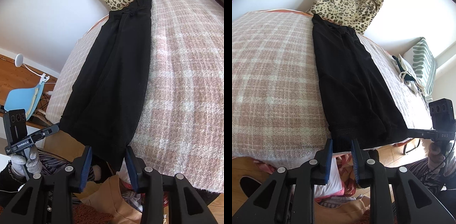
If I'm looking through this camera, how far away is the spot at 23,120? Say it as you would aloud.
Answer:
twenty-four centimetres
how about the blue chair at 24,100, is it farther than 50 centimetres from the camera
Return a boolean.
Answer:
true
Distance from the blue chair at 24,100 to the spot at 23,120? Say it as you would aloud.
Answer:
ninety-eight centimetres
Is the spot at 56,75 located more distant from the camera compared to the spot at 161,140? Return a boolean.
Answer:
true
What's the front-to-back distance from the spot at 130,95 to the spot at 60,35, relative to the camera? Say it as you would aloud.
Answer:
sixty-three centimetres
Could you estimate how far the spot at 13,115 is from the camera? Say it as you would aloud.
Answer:
twenty centimetres
